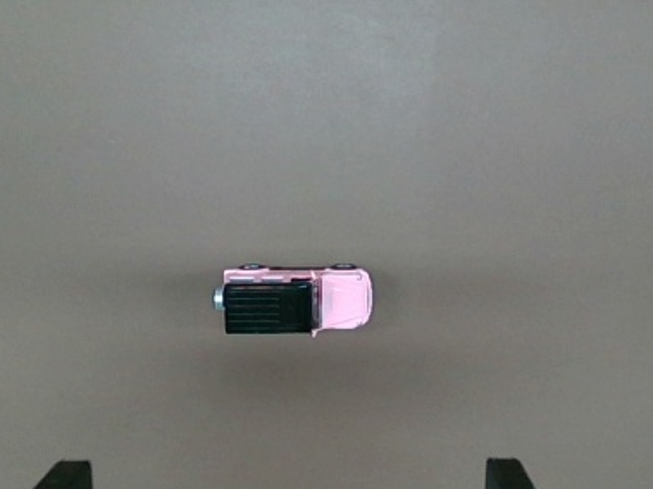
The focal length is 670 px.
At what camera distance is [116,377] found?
1.999 ft

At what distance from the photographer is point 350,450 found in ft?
2.03

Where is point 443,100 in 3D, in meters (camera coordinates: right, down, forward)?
(0.101, -0.124, 0.572)

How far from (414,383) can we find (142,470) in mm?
264

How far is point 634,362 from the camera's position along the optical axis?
0.61 metres

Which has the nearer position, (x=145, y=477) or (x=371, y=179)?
(x=371, y=179)

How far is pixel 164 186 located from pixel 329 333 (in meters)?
0.20

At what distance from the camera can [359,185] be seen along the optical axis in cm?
58.3

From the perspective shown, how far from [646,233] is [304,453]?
1.206 feet

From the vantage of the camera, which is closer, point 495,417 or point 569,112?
point 569,112

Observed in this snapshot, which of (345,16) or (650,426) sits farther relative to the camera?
(650,426)

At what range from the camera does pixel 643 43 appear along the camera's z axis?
1.850ft

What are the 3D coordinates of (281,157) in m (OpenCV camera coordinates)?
(-0.039, -0.076, 0.580)

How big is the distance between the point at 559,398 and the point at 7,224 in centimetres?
51.9

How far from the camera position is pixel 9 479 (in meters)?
0.62

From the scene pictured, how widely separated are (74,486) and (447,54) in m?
0.49

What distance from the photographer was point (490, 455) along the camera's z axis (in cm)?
62.0

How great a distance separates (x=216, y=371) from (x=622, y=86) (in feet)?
1.44

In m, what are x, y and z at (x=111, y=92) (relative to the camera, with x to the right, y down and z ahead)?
(-0.185, -0.131, 0.571)

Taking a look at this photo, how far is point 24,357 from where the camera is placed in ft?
1.99

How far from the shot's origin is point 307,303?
0.54 metres
